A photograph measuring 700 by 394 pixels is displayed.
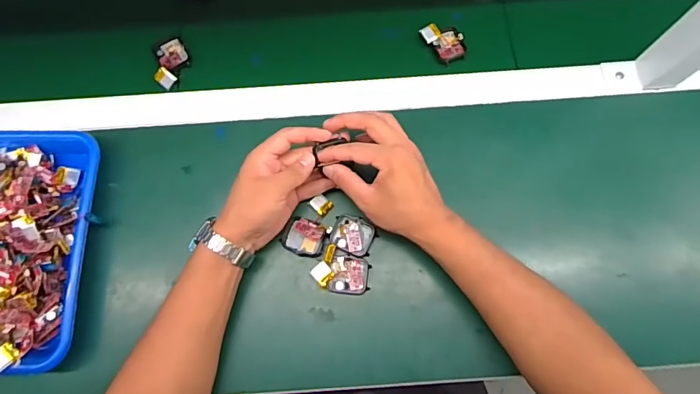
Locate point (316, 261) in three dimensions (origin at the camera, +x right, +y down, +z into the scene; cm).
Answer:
(-3.5, 6.7, 45.4)

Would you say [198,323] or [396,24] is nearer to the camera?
[198,323]

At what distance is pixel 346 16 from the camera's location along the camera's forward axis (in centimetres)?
54.1

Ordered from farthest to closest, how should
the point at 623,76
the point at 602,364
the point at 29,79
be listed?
the point at 29,79 > the point at 623,76 > the point at 602,364

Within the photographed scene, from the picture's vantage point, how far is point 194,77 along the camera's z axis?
1.726ft

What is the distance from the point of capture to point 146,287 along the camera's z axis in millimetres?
458

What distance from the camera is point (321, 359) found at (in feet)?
1.426

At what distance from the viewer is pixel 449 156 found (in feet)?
1.708

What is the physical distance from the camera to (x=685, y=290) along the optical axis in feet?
1.415

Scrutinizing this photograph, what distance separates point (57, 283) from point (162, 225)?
0.112 meters

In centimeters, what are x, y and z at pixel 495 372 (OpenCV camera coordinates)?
(14.1, 17.0, 41.8)

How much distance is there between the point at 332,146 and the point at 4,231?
0.331 metres

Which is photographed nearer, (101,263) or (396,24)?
(101,263)

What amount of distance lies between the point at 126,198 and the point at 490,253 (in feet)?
1.291

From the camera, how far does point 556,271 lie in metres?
0.455

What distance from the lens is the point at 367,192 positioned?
0.405 metres

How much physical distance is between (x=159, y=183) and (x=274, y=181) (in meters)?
0.163

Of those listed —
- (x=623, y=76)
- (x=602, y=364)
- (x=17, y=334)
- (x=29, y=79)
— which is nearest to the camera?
(x=602, y=364)

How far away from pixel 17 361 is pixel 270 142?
317 millimetres

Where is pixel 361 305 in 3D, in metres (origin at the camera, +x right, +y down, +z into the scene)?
(0.012, 0.113, 0.449)

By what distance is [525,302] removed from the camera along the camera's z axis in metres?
0.385

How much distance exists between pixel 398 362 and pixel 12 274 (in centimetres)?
38.4

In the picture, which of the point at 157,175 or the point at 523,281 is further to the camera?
the point at 157,175
